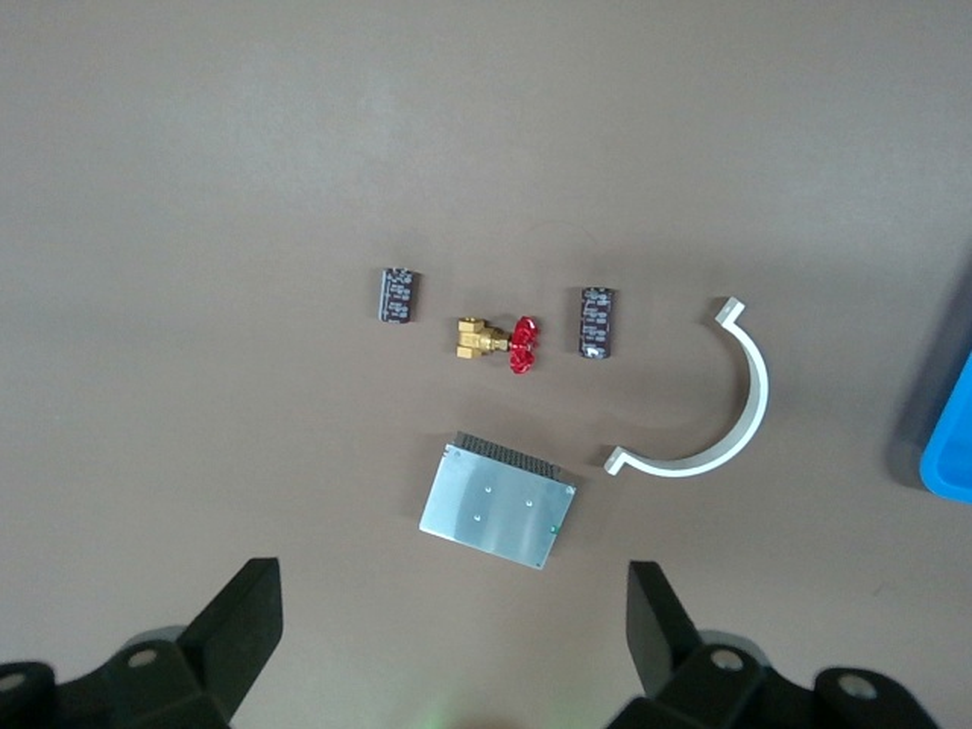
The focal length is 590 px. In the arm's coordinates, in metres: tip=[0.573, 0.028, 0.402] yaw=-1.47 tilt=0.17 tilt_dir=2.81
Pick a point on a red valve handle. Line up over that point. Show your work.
Red valve handle: at (524, 334)
Spot straight below the gripper: (509, 339)
Offset right in the picture ≈ 0.014 m
Offset up in the picture ≈ 0.006 m
Picture right, in the arm's axes = (cos(yaw), sin(yaw)) = (cos(-1.47), sin(-1.47)) = (0.101, -0.995)
Picture up, in the arm's axes = (-sin(yaw), cos(yaw)) = (0.995, 0.101)
Move = offset right · picture right + offset up · picture up = 0.014 · (0.101, -0.995) + 0.006 · (0.995, 0.101) = (0.007, -0.013) m
New position = tip + move = (0.573, 0.028) + (0.007, -0.013) = (0.580, 0.015) m
Length of the move = √(0.007² + (-0.013)²) = 0.015 m
Lined up before the move (within 0.02 m)? 0.015 < 0.02, so yes
